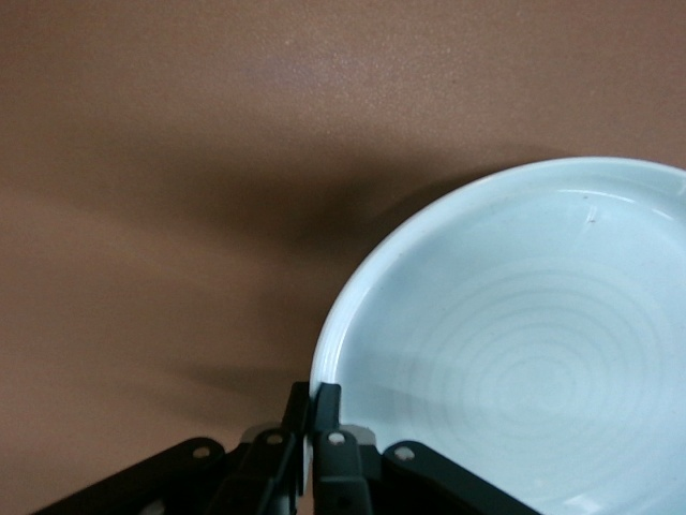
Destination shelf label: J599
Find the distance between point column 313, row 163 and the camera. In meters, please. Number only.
0.146
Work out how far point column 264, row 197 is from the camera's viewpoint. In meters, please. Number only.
0.150
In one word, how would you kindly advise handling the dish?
Gently
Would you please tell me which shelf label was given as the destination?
Shelf label J599
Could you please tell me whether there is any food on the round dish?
No, there isn't any.
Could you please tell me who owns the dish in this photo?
I'm sorry, but the photo can't show who owns it.
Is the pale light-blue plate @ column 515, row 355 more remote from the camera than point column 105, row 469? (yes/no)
No
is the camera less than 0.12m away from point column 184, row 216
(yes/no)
No
